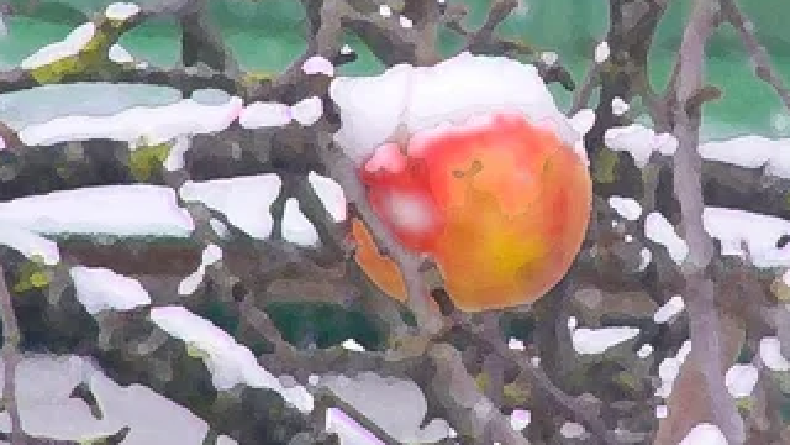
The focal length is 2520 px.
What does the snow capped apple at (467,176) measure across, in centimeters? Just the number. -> 7.9
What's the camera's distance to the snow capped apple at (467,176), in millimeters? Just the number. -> 774
